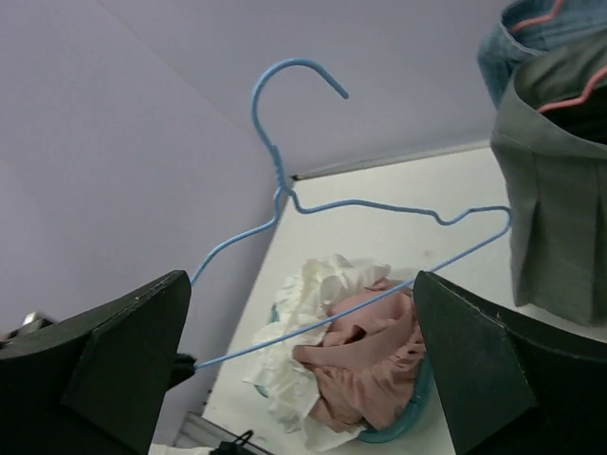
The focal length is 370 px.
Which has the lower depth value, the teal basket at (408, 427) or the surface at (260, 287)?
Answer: Going with the teal basket at (408, 427).
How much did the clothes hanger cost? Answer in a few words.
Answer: Can't tell from the photo.
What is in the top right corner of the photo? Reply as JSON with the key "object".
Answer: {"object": "clothes on hangers"}
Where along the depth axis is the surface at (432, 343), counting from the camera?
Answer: Roughly 5.0in from the viewpoint.
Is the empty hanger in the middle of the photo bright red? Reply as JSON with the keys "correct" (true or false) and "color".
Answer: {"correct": false, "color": "light blue"}
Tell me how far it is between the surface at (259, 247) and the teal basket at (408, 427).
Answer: The distance is about 26.9in.
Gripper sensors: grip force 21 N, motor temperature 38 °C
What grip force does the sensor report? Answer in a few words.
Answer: 21 N
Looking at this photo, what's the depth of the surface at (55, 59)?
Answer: Roughly 30.2in.
